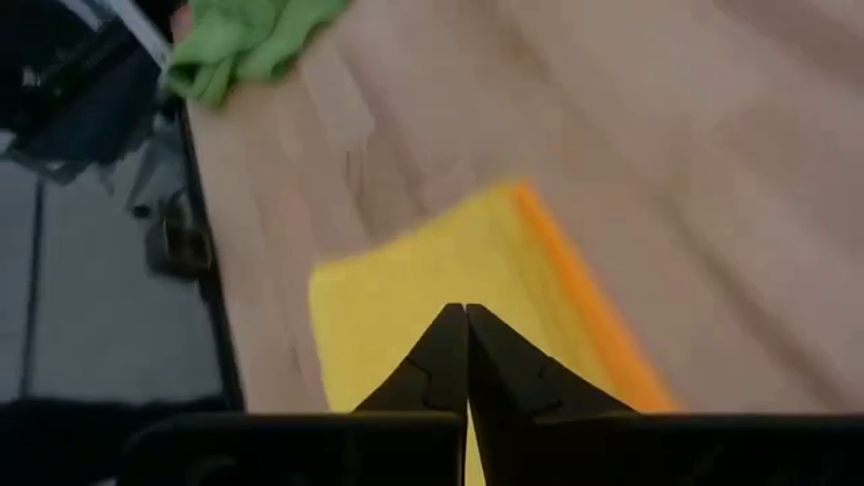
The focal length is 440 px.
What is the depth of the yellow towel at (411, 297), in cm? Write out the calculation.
Actual size ≈ 21.0 cm
Endpoints: (309, 298), (602, 296)
Apparent size = √((602 - 309)² + (298 - 296)²) = 293 px
Depth = focal length × actual size / apparent size = 440 × 21.0 / 293 = 31.5 cm
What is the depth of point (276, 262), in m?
0.38
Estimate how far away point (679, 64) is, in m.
0.29
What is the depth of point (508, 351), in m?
0.08
